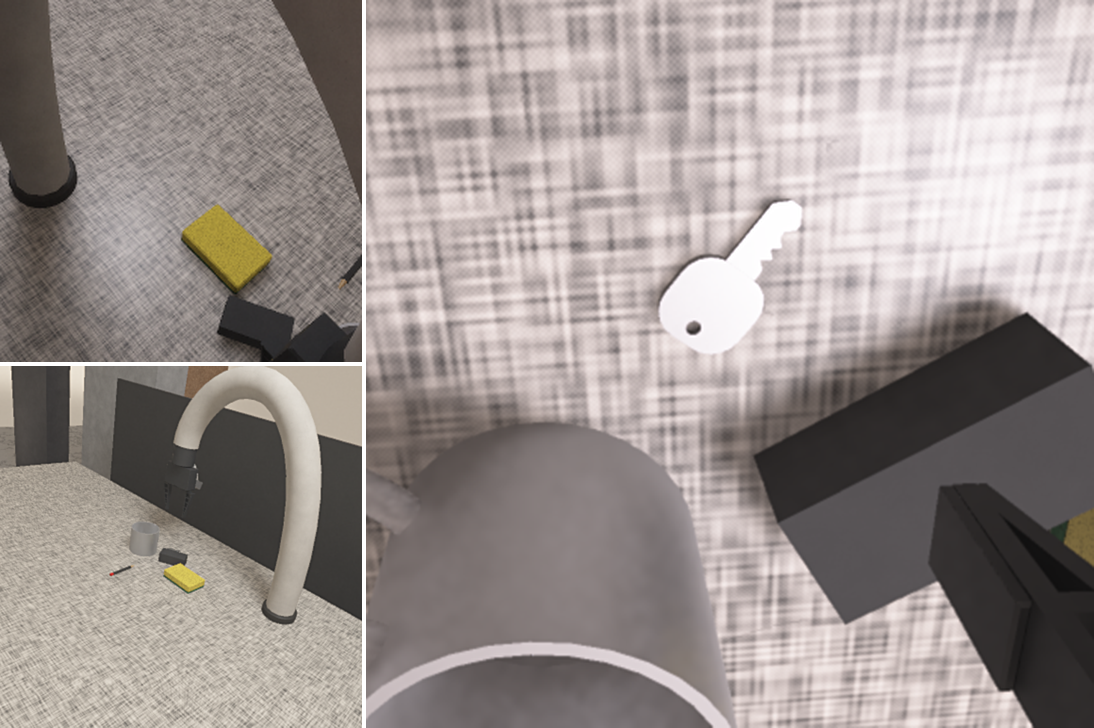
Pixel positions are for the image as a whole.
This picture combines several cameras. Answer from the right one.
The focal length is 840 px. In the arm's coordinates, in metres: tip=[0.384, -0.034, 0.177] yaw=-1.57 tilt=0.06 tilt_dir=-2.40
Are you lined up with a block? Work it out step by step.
Block: pixel (932, 437)
Where the gripper would land: (592, 222)
Offset right in the picture ≈ 0.076 m
Offset up in the picture ≈ -0.047 m
Picture right, in the arm's axes = (cos(yaw), sin(yaw)) = (cos(-1.57), sin(-1.57)) = (0.001, -1.000)
Picture up, in the arm's axes = (-sin(yaw), cos(yaw)) = (1.000, 0.001)
Move = offset right × picture right + offset up × picture up = 0.076 × (0.001, -1.000) + (-0.047) × (1.000, 0.001) = (-0.047, -0.076) m
Goal = tip + move = (0.384, -0.034) + (-0.047, -0.076) = (0.337, -0.110) m
Length of the move = √((-0.047)² + (-0.076)²) = 0.089 m
Lined up (within 0.02 m)? 0.089 ≥ 0.02, so no
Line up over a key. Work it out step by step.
Key: pixel (724, 285)
Where the gripper would land: (592, 222)
Offset right in the picture ≈ 0.031 m
Offset up in the picture ≈ -0.016 m
Picture right, in the arm's axes = (cos(yaw), sin(yaw)) = (cos(-1.57), sin(-1.57)) = (0.001, -1.000)
Picture up, in the arm's axes = (-sin(yaw), cos(yaw)) = (1.000, 0.001)
Move = offset right × picture right + offset up × picture up = 0.031 × (0.001, -1.000) + (-0.016) × (1.000, 0.001) = (-0.016, -0.031) m
Goal = tip + move = (0.384, -0.034) + (-0.016, -0.031) = (0.368, -0.065) m
Length of the move = √((-0.016)² + (-0.031)²) = 0.035 m
Lined up to begin with (within 0.02 m)? 0.035 ≥ 0.02, so no
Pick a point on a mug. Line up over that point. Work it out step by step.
Mug: pixel (519, 584)
Where the gripper would land: (592, 222)
Offset right in the picture ≈ -0.019 m
Offset up in the picture ≈ -0.054 m
Picture right, in the arm's axes = (cos(yaw), sin(yaw)) = (cos(-1.57), sin(-1.57)) = (0.001, -1.000)
Picture up, in the arm's axes = (-sin(yaw), cos(yaw)) = (1.000, 0.001)
Move = offset right × picture right + offset up × picture up = -0.019 × (0.001, -1.000) + (-0.054) × (1.000, 0.001) = (-0.054, 0.019) m
Goal = tip + move = (0.384, -0.034) + (-0.054, 0.019) = (0.330, -0.015) m
Length of the move = √((-0.054)² + 0.019²) = 0.057 m
Lined up to begin with (within 0.02 m)? 0.057 ≥ 0.02, so no
